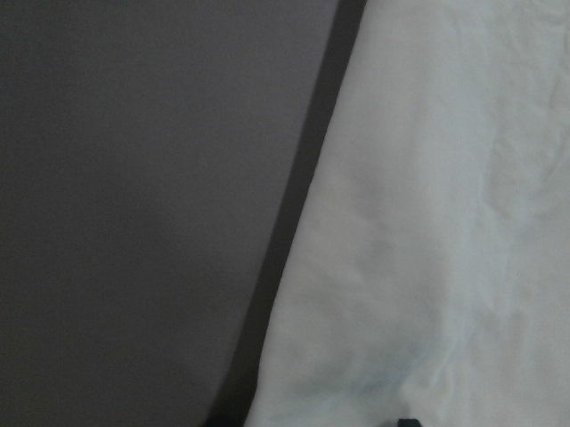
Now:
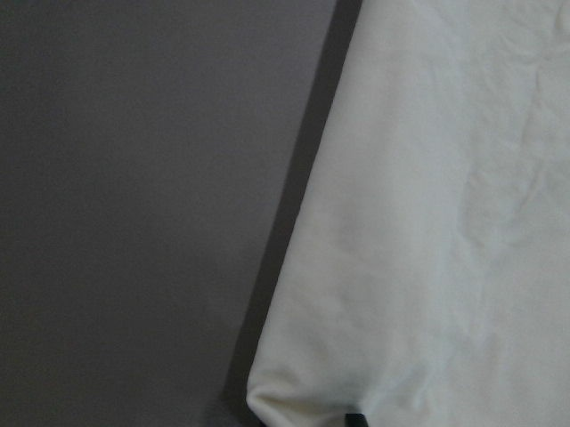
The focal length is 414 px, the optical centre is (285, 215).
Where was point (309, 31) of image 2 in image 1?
out of view
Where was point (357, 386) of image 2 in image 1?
[376, 363]
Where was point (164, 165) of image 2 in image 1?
[168, 123]
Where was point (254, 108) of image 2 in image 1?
[265, 62]
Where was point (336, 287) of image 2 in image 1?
[353, 257]
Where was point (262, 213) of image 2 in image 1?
[273, 177]
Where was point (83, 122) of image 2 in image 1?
[79, 73]
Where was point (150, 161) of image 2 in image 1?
[153, 118]
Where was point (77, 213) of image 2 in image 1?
[74, 174]
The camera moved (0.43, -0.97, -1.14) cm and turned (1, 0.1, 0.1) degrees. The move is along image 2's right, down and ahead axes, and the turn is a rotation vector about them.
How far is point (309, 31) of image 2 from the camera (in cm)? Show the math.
Match in image 1: out of view, so can't triangulate
Estimated depth: about 15.7 cm
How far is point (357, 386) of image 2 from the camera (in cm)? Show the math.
Match in image 1: (376, 363)
Lens distortion: small
With the camera's turn undone = (376, 363) rotated by (-1, -0.1, -0.1) degrees = (376, 371)
Shift in x = 376 - 357 = 19 px
Pixels from centre = 376 - 285 = 91 px
Depth = (focal length * move right - pixels from centre * move ahead) / shift = (414 * 0.43 - 91 * (-1.14)) / 19 = (178.02 - (-103.74)) / 19 = 281.76 / 19 = 14.8 cm
